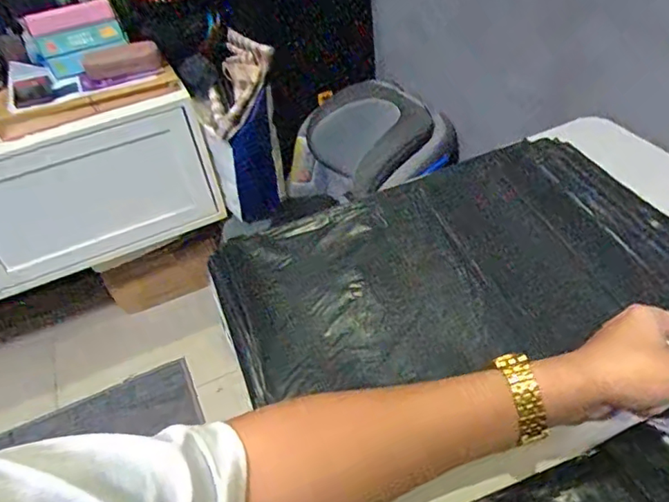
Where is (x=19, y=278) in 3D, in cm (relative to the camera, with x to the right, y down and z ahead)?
(-74.9, 6.5, 128.7)

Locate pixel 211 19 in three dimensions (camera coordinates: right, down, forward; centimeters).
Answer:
(-28.8, -54.4, 126.0)

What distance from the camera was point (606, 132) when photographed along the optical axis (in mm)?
699

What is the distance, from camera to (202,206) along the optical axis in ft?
4.497

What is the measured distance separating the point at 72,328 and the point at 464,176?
1.364 metres

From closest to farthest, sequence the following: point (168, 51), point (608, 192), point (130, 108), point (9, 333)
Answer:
point (608, 192)
point (130, 108)
point (168, 51)
point (9, 333)

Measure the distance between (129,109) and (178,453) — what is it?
104.5 centimetres

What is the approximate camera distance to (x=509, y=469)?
1.352ft

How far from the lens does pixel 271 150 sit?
1.324 m

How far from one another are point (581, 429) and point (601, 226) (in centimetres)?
25.5

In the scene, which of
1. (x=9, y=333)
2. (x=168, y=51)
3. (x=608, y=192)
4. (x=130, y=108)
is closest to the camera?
(x=608, y=192)

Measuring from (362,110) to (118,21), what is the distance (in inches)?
23.75

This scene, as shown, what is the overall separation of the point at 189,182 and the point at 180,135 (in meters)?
0.124

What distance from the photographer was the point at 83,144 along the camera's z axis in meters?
1.181

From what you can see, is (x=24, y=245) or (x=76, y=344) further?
(x=76, y=344)

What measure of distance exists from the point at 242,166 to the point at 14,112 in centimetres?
50.0

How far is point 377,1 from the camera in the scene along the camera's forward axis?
1202 mm

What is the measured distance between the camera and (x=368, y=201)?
651 mm

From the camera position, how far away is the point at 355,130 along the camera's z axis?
1.339m

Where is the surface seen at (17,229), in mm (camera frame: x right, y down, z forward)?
(-718, -50, 1226)

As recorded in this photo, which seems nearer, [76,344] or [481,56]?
[481,56]

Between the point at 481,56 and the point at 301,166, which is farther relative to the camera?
the point at 301,166

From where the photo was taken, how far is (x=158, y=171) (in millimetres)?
1282
